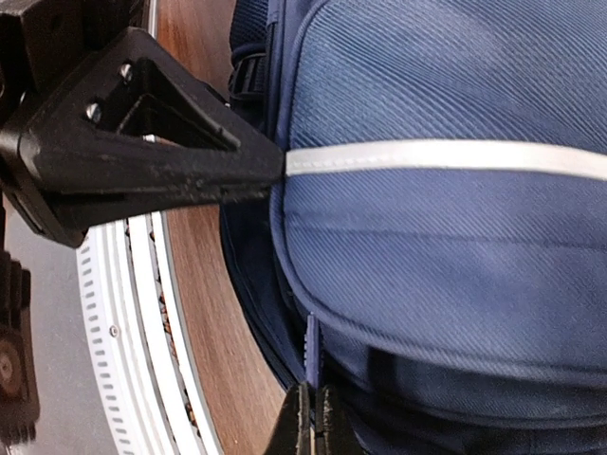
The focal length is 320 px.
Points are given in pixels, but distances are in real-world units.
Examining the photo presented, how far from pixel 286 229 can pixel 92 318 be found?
25.7 centimetres

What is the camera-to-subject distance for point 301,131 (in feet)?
0.343

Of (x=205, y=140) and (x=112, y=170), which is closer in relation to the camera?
(x=112, y=170)

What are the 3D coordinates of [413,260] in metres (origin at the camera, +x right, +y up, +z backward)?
(0.028, -0.009, -0.083)

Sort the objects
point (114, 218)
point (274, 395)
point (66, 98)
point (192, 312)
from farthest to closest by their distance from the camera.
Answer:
1. point (192, 312)
2. point (274, 395)
3. point (114, 218)
4. point (66, 98)

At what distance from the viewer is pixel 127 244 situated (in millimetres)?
252

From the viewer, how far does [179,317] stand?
0.728 feet

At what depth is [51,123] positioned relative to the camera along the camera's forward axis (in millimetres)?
63

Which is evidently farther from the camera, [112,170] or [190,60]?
[190,60]

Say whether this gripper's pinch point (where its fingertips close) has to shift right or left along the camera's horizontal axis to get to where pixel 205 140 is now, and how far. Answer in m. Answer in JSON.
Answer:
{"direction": "left", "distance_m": 0.038}

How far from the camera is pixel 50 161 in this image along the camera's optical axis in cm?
6.4

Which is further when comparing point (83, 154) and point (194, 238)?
point (194, 238)

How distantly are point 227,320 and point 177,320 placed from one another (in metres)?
0.045

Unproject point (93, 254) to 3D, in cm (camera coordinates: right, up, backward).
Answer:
(-20.6, -2.8, -26.0)

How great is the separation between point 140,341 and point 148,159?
0.689 ft

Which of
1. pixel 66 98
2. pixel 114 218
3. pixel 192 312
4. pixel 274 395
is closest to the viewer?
pixel 66 98

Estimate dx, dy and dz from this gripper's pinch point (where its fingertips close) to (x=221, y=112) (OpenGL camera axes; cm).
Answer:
(-3.1, 9.3, -0.9)

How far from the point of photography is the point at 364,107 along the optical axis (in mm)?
90

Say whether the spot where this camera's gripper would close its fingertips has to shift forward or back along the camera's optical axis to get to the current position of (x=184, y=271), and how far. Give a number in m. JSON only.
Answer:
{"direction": "forward", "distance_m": 0.134}

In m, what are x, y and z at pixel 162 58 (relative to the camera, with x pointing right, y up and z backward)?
(-0.051, 0.059, -0.095)

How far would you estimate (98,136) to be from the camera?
7.1cm

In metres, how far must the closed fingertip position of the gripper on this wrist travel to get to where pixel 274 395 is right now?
0.115

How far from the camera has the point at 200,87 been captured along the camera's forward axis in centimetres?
10.0

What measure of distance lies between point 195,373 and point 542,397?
217mm

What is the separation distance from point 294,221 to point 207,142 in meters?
0.042

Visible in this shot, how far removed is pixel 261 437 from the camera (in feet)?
0.612

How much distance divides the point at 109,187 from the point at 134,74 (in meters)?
0.042
